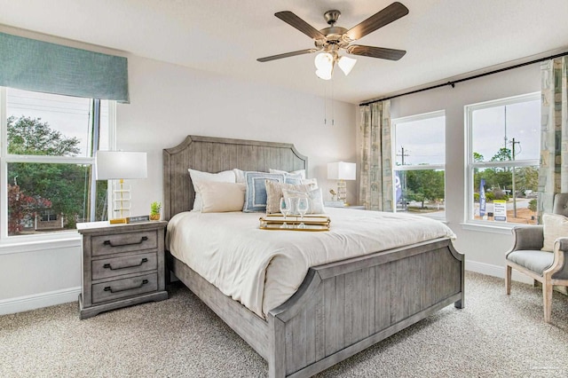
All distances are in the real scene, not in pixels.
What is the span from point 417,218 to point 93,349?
2591 mm

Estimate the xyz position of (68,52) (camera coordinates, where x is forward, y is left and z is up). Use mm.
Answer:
(2820, 2033, 1287)

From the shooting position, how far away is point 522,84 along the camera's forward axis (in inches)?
132

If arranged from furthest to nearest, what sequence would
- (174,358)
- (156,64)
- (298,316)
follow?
1. (156,64)
2. (174,358)
3. (298,316)

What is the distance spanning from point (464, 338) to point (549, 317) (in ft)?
2.73

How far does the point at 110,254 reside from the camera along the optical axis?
257 centimetres

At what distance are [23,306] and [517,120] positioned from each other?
5.45 metres

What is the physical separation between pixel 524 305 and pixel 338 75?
3.09m

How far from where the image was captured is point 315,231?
75.7 inches

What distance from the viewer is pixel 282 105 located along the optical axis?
4.34 m

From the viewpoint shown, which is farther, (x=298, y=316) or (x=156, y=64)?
(x=156, y=64)

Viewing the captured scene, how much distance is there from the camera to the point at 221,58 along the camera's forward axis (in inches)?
128

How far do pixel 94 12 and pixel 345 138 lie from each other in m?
3.78

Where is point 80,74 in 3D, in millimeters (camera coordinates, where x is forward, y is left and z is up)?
(2881, 1965, 1100)

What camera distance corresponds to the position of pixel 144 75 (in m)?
3.24

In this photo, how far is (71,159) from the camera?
294 cm

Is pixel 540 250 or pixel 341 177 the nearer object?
pixel 540 250

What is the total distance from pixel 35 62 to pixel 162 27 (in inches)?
47.6

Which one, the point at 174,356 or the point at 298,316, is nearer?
the point at 298,316

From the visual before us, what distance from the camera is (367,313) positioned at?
1.90 metres

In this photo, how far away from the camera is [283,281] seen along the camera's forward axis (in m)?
1.57

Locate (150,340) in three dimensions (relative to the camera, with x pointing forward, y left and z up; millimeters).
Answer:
(2121, 949, -1075)

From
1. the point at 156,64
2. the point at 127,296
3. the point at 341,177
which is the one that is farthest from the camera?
the point at 341,177
